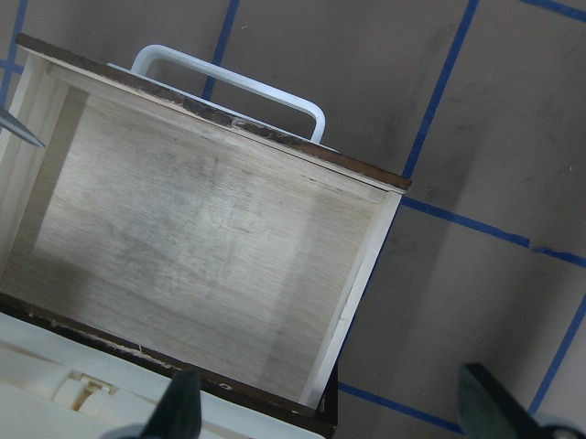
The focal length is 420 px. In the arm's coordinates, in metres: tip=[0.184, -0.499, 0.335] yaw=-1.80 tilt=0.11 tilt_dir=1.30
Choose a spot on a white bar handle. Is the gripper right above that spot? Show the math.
White bar handle: at (153, 52)
Where the gripper would land: (335, 261)
Error right in the picture ≈ -0.148 m
Error up in the picture ≈ 0.183 m
Picture right, in the arm's axes = (cos(yaw), sin(yaw)) = (cos(-1.80), sin(-1.80)) = (-0.227, -0.974)
Picture up, in the arm's axes = (-sin(yaw), cos(yaw)) = (0.974, -0.227)
Move = error right · picture right + error up · picture up = -0.148 · (-0.227, -0.974) + 0.183 · (0.974, -0.227) = (0.212, 0.103) m
Target = tip + move = (0.184, -0.499) + (0.212, 0.103) = (0.396, -0.396) m
Distance to move = √(0.212² + 0.103²) = 0.236 m
Lined up (within 0.02 m)? 0.236 ≥ 0.02, so no
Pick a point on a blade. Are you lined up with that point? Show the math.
Blade: at (9, 123)
Where the gripper would land: (335, 261)
Error right in the picture ≈ -0.212 m
Error up in the picture ≈ 0.116 m
Picture right, in the arm's axes = (cos(yaw), sin(yaw)) = (cos(-1.80), sin(-1.80)) = (-0.227, -0.974)
Picture up, in the arm's axes = (-sin(yaw), cos(yaw)) = (0.974, -0.227)
Move = error right · picture right + error up · picture up = -0.212 · (-0.227, -0.974) + 0.116 · (0.974, -0.227) = (0.161, 0.180) m
Target = tip + move = (0.184, -0.499) + (0.161, 0.180) = (0.345, -0.319) m
Distance to move = √(0.161² + 0.180²) = 0.241 m
Lined up (within 0.02 m)? 0.241 ≥ 0.02, so no
